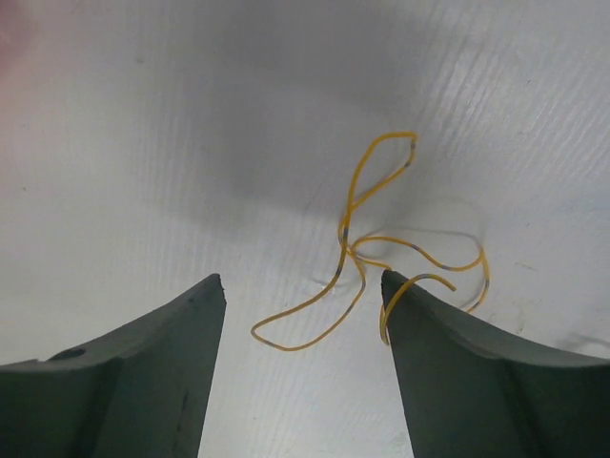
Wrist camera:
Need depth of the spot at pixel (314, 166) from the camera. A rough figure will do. 6 inches
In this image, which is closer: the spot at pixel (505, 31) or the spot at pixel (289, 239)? The spot at pixel (505, 31)
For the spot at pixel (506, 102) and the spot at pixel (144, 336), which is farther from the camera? The spot at pixel (506, 102)
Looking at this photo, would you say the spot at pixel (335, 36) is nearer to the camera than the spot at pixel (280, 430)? Yes
